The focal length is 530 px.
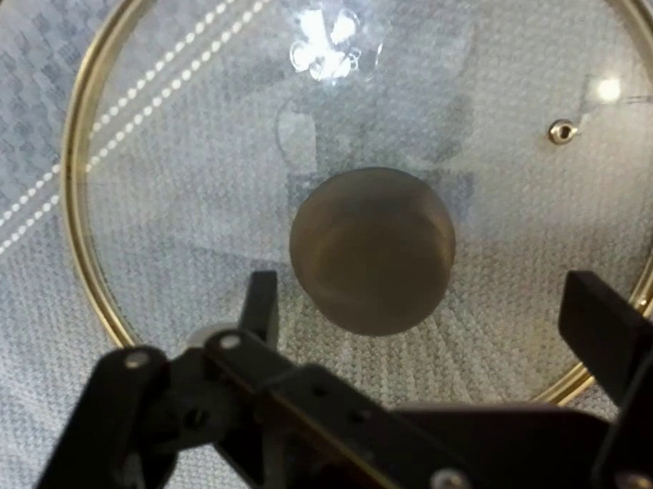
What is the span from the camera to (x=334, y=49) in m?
0.211

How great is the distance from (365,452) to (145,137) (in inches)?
7.34

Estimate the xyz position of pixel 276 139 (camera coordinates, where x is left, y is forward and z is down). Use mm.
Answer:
(21, 224, -45)

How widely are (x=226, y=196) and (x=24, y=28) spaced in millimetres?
104

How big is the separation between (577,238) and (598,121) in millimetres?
51

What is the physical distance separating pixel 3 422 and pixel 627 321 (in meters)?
0.298

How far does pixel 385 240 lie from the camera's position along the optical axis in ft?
0.630

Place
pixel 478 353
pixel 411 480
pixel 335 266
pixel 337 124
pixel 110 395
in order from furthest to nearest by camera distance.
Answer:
pixel 478 353 → pixel 337 124 → pixel 335 266 → pixel 110 395 → pixel 411 480

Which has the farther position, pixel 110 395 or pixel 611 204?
pixel 611 204

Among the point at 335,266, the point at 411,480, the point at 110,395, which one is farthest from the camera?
the point at 335,266

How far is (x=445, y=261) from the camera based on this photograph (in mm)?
196

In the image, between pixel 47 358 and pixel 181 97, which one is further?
pixel 47 358

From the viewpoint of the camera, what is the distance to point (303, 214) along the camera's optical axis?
213 millimetres

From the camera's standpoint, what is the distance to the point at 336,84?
0.708ft

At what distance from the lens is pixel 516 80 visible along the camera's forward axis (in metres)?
0.214

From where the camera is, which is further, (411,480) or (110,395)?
(110,395)

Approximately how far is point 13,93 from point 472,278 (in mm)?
216

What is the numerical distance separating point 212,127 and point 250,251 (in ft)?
0.191

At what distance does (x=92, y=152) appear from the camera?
0.229m

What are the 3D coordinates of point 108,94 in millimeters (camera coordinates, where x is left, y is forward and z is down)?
(91, 219, -63)

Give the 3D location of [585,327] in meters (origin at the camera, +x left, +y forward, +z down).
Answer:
(-0.072, 0.148, 0.023)

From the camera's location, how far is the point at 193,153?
227mm

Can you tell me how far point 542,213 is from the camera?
233 mm
